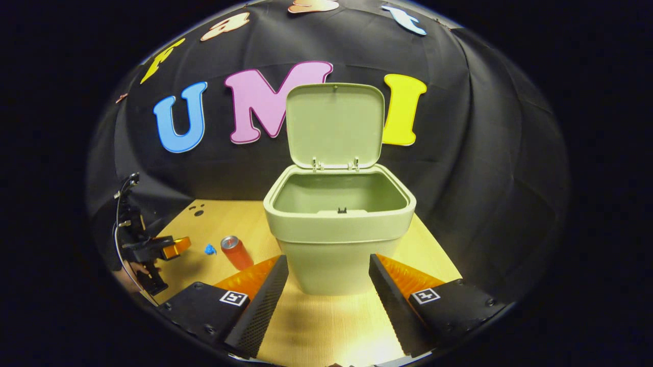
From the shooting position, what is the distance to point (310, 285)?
0.850 ft

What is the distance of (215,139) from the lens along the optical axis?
0.477m

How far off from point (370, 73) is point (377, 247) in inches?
20.80

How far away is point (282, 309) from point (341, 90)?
530mm

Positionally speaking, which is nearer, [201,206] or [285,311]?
[285,311]

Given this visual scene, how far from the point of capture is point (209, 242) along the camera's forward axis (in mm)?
463

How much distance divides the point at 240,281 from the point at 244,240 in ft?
1.592

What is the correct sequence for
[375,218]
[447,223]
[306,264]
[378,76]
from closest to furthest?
[375,218]
[306,264]
[378,76]
[447,223]

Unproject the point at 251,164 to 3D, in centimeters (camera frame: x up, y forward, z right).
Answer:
(10.7, 56.9, -28.4)

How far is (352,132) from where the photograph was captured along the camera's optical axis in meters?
0.303

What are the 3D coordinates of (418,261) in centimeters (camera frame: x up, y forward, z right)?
(-22.5, 36.1, 25.2)

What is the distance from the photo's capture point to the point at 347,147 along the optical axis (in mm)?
320

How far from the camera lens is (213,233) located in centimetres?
51.2

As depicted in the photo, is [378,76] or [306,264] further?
[378,76]

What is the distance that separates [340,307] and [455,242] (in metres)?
0.642

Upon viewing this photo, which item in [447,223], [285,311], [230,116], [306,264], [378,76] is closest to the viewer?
[306,264]

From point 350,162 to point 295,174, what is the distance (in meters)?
0.119

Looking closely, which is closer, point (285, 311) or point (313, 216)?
point (313, 216)

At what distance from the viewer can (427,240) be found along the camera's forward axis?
42.9cm

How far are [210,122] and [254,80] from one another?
0.229m

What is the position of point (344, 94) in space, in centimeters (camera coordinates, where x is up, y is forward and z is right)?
(20.2, 26.0, 3.3)

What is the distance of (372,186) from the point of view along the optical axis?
35.3 centimetres

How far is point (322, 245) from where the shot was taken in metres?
0.184
